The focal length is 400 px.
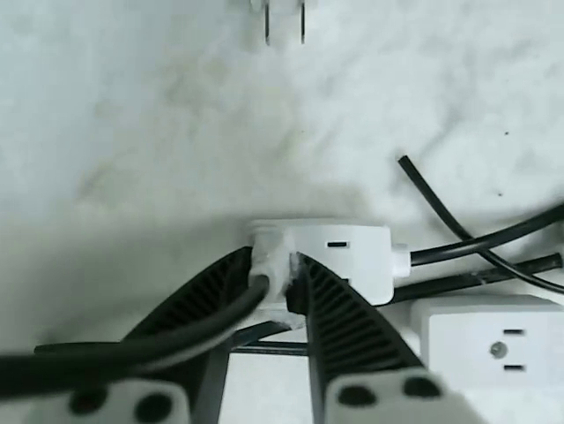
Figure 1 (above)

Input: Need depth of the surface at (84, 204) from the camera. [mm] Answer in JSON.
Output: {"answer_mm": 142}
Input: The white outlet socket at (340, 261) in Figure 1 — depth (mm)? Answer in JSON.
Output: {"answer_mm": 135}
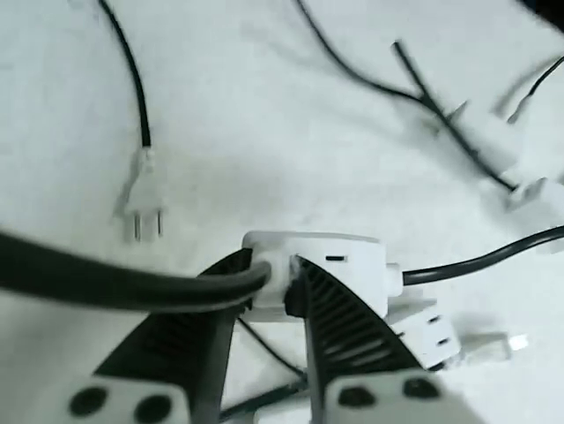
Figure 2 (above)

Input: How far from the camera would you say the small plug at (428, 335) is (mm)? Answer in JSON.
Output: {"answer_mm": 220}
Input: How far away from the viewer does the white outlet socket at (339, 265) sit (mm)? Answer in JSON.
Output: {"answer_mm": 150}
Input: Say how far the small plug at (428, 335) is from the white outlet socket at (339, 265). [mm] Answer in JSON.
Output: {"answer_mm": 103}
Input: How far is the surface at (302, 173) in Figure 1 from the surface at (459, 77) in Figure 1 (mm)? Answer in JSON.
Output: {"answer_mm": 69}
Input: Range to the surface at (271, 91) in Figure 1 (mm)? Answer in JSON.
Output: {"answer_mm": 146}
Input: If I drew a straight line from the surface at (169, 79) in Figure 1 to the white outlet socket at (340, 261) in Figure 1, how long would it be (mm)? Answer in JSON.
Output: {"answer_mm": 89}
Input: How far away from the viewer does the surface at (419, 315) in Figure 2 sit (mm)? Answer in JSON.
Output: {"answer_mm": 220}
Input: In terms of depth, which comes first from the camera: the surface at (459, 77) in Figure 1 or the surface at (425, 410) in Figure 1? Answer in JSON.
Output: {"answer": "surface at (425, 410) in Figure 1"}
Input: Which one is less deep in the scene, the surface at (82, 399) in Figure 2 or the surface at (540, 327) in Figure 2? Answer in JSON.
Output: {"answer": "surface at (82, 399) in Figure 2"}
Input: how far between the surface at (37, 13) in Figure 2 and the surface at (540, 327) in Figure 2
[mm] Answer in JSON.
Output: {"answer_mm": 376}
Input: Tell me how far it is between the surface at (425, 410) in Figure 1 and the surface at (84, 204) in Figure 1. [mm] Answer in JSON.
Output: {"answer_mm": 126}
